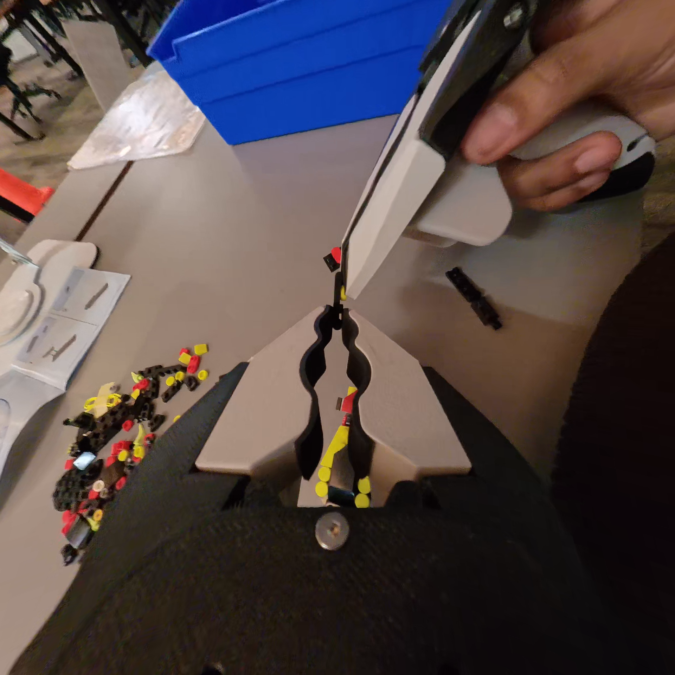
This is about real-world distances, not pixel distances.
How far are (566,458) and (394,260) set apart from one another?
15.7 centimetres

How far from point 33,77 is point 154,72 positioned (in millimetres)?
5673

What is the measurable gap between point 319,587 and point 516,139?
5.60 inches

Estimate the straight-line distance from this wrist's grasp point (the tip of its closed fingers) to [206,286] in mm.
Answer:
181

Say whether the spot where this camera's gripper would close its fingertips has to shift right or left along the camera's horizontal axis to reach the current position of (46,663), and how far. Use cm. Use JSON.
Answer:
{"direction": "left", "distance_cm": 4.1}

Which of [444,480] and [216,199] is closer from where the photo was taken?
[444,480]

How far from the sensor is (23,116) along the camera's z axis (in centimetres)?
327.2

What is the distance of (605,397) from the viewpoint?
0.13 m

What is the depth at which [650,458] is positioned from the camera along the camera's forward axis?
0.338 ft

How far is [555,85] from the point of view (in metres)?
0.10

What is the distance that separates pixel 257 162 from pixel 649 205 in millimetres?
344

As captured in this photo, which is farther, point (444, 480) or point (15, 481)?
point (15, 481)

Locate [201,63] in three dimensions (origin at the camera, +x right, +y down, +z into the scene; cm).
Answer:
(-12.7, -25.5, 26.4)

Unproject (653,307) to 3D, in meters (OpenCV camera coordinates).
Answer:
(0.145, -0.014, 0.130)

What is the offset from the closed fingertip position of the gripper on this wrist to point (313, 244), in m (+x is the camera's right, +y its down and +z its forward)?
(-0.021, -0.068, 0.098)

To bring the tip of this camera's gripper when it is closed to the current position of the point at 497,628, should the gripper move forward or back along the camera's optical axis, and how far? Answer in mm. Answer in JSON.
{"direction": "back", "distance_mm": 113}

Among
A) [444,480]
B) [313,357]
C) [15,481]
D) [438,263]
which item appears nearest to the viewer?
[444,480]

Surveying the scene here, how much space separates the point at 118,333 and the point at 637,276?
40.9cm

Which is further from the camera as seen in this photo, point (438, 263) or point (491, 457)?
point (438, 263)

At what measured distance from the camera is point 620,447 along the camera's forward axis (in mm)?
113

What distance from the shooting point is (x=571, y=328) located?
163 mm

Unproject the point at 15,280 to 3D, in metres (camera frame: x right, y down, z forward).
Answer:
(-0.446, -0.079, 0.392)

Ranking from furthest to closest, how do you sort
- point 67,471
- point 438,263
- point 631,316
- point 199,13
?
point 199,13 → point 67,471 → point 438,263 → point 631,316

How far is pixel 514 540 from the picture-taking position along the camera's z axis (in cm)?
5.2

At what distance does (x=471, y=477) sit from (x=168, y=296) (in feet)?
1.02

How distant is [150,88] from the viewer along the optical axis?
20.12 inches

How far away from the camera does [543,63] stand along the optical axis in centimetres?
9.5
